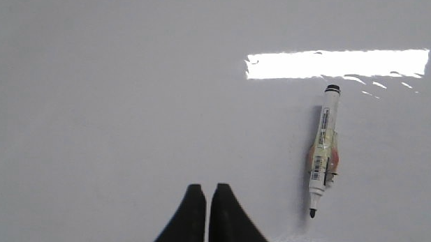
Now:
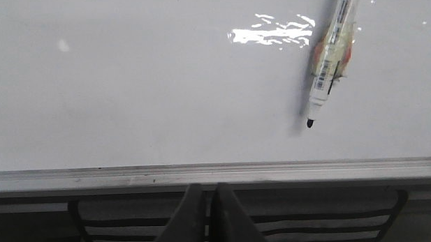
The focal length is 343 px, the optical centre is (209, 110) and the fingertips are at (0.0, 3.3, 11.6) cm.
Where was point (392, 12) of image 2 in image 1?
[365, 131]
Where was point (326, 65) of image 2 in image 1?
[318, 160]
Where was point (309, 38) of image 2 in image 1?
[303, 148]
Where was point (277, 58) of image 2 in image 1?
[278, 162]
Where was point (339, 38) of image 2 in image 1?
[325, 139]
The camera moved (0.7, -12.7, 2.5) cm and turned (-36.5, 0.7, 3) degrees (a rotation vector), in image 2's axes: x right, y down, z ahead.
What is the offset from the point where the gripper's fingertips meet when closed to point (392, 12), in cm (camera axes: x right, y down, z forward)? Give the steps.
Same point in image 1: (365, 131)
Lens distortion: small
Corrected for the turn = (365, 131) rotated by (36.5, -0.7, -3) degrees = (385, -123)
Disparity in y = -123 - 12 = -135 px
Pixels from centre = -123 - 110 = -233 px
Depth = (focal length * move down - pixels from centre * move ahead) / disparity = (343 * (-12.7) - (-233) * 2.5) / (-135) = (-4356.1 - (-582.5)) / (-135) = -3773.6 / (-135) = 28.0 cm
Right of the camera: about 14.8 cm
Down from the camera: about -7.9 cm
Offset = (right, down, depth) - fingertips = (14.8, -7.9, 28.0) - (0.0, 3.3, 11.6) = (14.8, -11.2, 16.4) cm
Is that point where the fingertips would close? no
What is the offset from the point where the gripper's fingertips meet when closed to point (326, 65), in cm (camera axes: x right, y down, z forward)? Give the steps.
Same point in image 1: (318, 160)
Lens distortion: small
Corrected for the turn = (318, 160) rotated by (36.5, -0.7, -3) degrees = (323, -81)
Disparity in y = -81 - 65 = -146 px
Pixels from centre = -81 - 110 = -191 px
Depth = (focal length * move down - pixels from centre * move ahead) / disparity = (343 * (-12.7) - (-191) * 2.5) / (-146) = (-4356.1 - (-477.5)) / (-146) = -3878.6 / (-146) = 26.6 cm
Right of the camera = (x - centre x) * depth / focal length = (326 - 209) * 26.6 / 343 = 9.1 cm
Down from the camera = (y - centre y) * depth / focal length = (65 - 110) * 26.6 / 343 = -3.5 cm
Offset = (right, down, depth) - fingertips = (9.1, -3.5, 26.6) - (0.0, 3.3, 11.6) = (9.1, -6.8, 15.0) cm
Is that point where the fingertips would close? no
